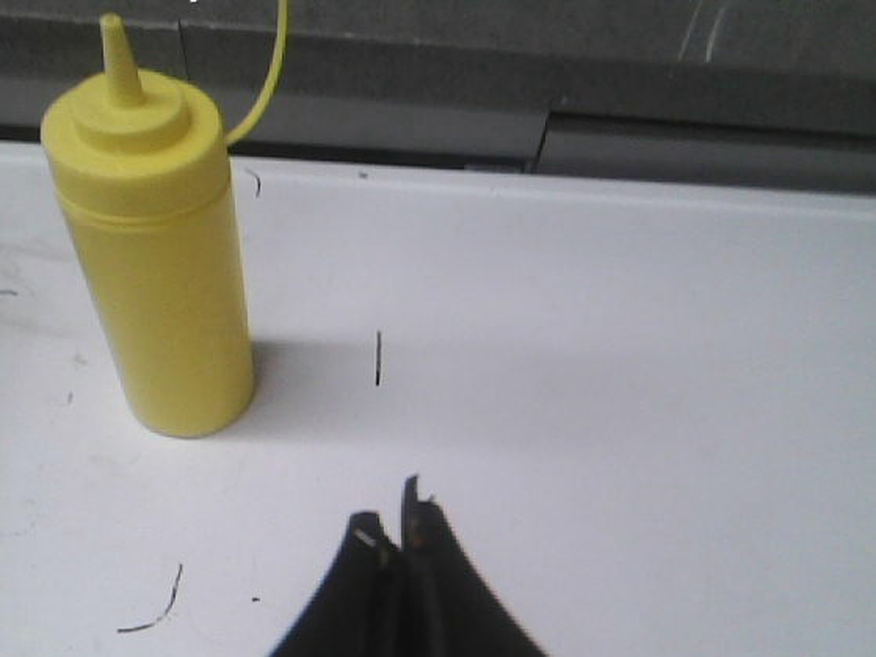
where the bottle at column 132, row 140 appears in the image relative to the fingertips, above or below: Above
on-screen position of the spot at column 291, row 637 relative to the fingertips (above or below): Below
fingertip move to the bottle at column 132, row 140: Left by 86 millimetres, up by 49 millimetres, forward by 162 millimetres
